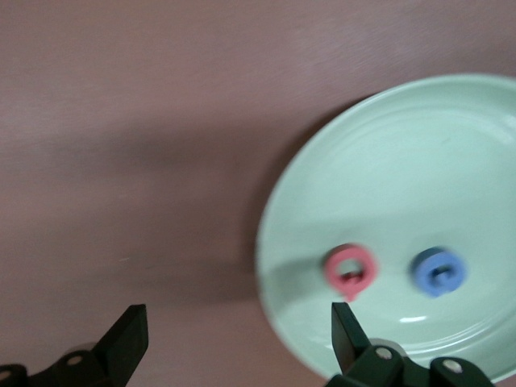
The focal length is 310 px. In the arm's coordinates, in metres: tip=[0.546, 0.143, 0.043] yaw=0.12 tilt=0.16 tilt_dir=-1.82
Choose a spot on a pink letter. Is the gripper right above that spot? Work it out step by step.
Pink letter: pixel (351, 270)
Going straight down, the gripper lands at: (247, 265)
Error right in the picture: about 0.068 m
Error up in the picture: about 0.000 m
Picture right, in the arm's axes = (cos(yaw), sin(yaw)) = (cos(0.12), sin(0.12)) = (0.993, 0.120)
Picture up, in the arm's axes = (-sin(yaw), cos(yaw)) = (-0.120, 0.993)
Move = error right * picture right + error up * picture up = 0.068 * (0.993, 0.120) + 0.000 * (-0.120, 0.993) = (0.068, 0.008) m
New position = tip + move = (0.546, 0.143) + (0.068, 0.008) = (0.614, 0.151) m
Distance to move = sqrt(0.068^2 + 0.008^2) = 0.068 m
Lined up (within 0.02 m)? 0.068 >= 0.02, so no
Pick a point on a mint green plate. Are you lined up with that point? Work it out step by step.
Mint green plate: pixel (451, 161)
Going straight down, the gripper lands at: (247, 265)
Error right in the picture: about 0.122 m
Error up in the picture: about 0.070 m
Picture right, in the arm's axes = (cos(yaw), sin(yaw)) = (cos(0.12), sin(0.12)) = (0.993, 0.120)
Picture up, in the arm's axes = (-sin(yaw), cos(yaw)) = (-0.120, 0.993)
Move = error right * picture right + error up * picture up = 0.122 * (0.993, 0.120) + 0.070 * (-0.120, 0.993) = (0.113, 0.084) m
New position = tip + move = (0.546, 0.143) + (0.113, 0.084) = (0.659, 0.227) m
Distance to move = sqrt(0.113^2 + 0.084^2) = 0.141 m
Lined up (within 0.02 m)? 0.141 >= 0.02, so no
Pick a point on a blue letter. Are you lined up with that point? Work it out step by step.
Blue letter: pixel (439, 271)
Going straight down, the gripper lands at: (247, 265)
Error right in the picture: about 0.125 m
Error up in the picture: about 0.000 m
Picture right, in the arm's axes = (cos(yaw), sin(yaw)) = (cos(0.12), sin(0.12)) = (0.993, 0.120)
Picture up, in the arm's axes = (-sin(yaw), cos(yaw)) = (-0.120, 0.993)
Move = error right * picture right + error up * picture up = 0.125 * (0.993, 0.120) + 0.000 * (-0.120, 0.993) = (0.124, 0.015) m
New position = tip + move = (0.546, 0.143) + (0.124, 0.015) = (0.670, 0.158) m
Distance to move = sqrt(0.124^2 + 0.015^2) = 0.125 m
Lined up (within 0.02 m)? 0.125 >= 0.02, so no
